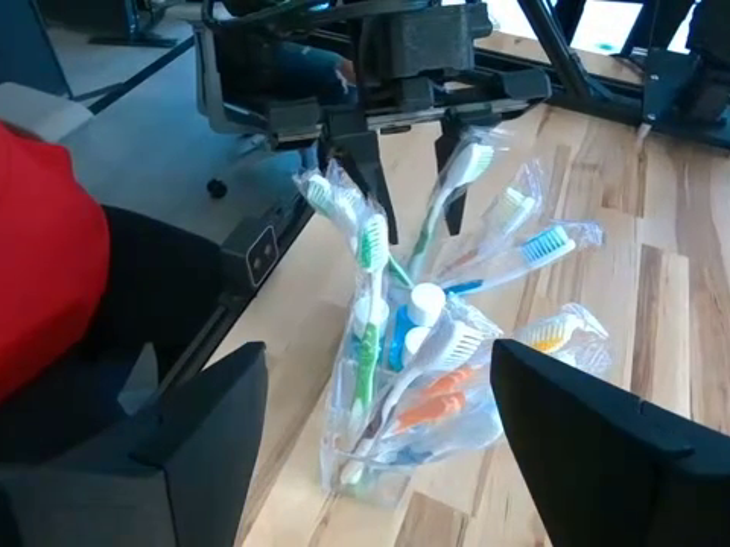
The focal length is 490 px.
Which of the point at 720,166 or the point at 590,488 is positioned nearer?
the point at 590,488

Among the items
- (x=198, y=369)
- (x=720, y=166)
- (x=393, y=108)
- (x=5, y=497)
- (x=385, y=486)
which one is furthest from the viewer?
(x=720, y=166)

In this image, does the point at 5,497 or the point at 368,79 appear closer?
the point at 5,497

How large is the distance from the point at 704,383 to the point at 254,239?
38.3 cm

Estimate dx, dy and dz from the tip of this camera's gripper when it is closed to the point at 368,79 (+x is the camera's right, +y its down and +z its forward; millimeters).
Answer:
(-3, -133, 181)

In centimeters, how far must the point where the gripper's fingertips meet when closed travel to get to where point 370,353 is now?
19.0

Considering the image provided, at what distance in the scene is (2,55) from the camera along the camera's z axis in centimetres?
167.6

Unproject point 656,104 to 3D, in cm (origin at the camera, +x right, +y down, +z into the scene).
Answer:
(36.7, -21.4, 63.2)

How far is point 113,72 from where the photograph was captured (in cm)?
213.9

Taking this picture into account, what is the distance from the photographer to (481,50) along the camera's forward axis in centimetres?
70.9

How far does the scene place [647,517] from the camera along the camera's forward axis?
63 millimetres

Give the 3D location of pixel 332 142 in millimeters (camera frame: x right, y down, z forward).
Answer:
(-20, -80, 298)

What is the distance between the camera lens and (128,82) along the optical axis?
6.782 ft

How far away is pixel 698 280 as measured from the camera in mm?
477

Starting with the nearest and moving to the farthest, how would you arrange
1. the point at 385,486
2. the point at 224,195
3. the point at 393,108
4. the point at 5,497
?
1. the point at 5,497
2. the point at 393,108
3. the point at 385,486
4. the point at 224,195

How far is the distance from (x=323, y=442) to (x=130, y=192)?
1.583 metres

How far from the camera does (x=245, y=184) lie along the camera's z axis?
171.9 centimetres

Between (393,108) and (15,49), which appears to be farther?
(15,49)

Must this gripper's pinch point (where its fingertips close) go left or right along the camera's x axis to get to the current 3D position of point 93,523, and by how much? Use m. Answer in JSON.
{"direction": "left", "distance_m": 0.029}

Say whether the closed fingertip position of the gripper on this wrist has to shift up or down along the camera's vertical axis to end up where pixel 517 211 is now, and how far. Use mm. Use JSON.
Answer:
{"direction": "up", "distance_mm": 52}

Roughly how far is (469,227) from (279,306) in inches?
8.27

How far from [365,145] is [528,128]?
39.6cm

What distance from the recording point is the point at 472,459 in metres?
0.353

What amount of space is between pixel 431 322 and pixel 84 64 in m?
2.487

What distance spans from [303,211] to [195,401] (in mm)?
441

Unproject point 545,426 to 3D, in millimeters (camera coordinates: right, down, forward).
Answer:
(31, 26, 85)

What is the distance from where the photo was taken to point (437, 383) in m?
0.236
